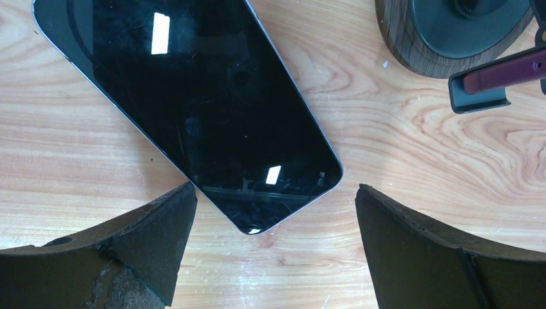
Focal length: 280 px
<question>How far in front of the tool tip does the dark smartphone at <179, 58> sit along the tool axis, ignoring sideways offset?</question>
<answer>27 mm</answer>
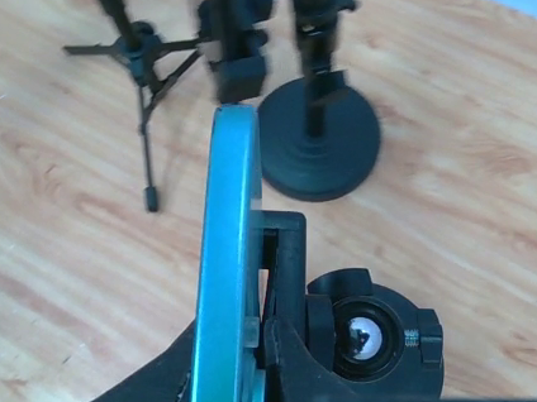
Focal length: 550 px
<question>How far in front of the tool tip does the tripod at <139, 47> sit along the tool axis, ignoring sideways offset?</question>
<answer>308 mm</answer>
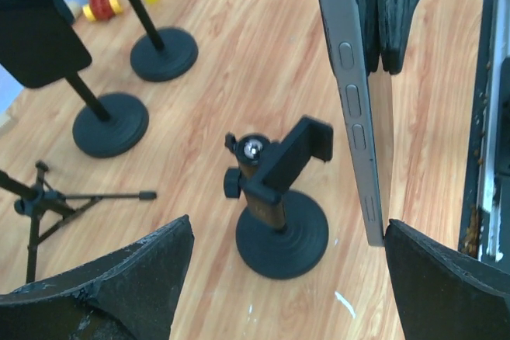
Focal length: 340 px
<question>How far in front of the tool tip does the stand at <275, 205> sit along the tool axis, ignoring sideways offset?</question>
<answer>34 mm</answer>
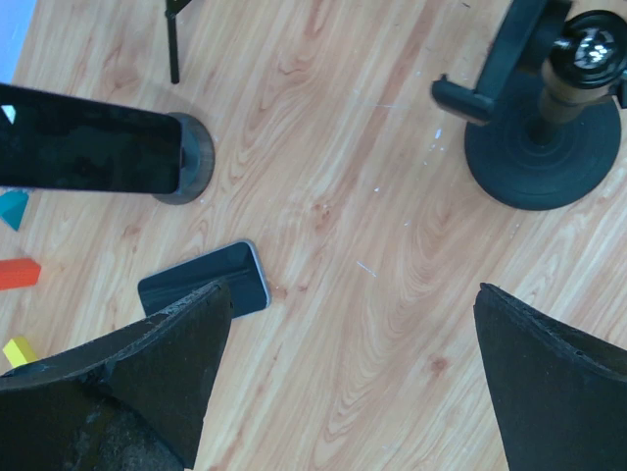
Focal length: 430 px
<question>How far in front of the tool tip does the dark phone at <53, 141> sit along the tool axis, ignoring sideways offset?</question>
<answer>168 mm</answer>
